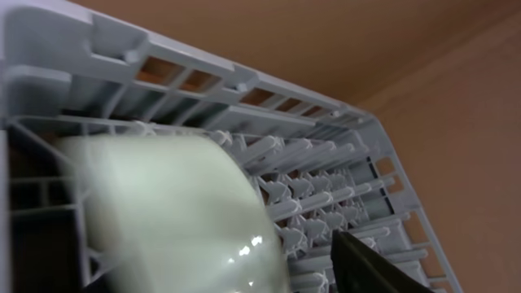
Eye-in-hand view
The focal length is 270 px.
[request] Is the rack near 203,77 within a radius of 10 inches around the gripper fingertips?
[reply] Yes.
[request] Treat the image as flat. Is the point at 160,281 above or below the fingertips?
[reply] Below.
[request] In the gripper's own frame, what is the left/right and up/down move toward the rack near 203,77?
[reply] Left by 1.7 inches, up by 1.3 inches.
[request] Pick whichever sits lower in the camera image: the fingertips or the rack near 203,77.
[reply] The fingertips.
